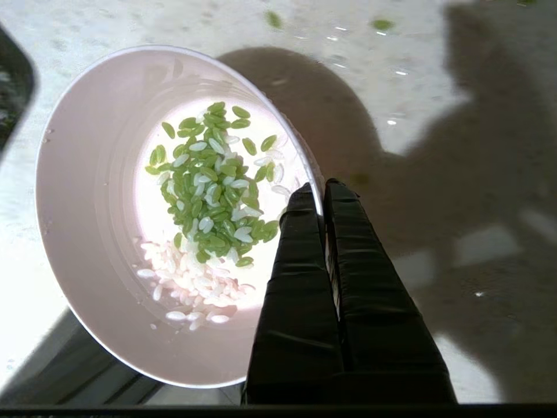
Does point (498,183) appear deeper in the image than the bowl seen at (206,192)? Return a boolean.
False

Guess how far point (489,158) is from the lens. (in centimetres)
14.8 centimetres.

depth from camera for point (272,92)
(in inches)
Somewhere near 6.9 inches.

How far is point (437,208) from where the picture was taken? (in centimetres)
15.9 centimetres from the camera.

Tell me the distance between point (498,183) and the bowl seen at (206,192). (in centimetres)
12.9 centimetres

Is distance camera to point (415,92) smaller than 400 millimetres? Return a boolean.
True

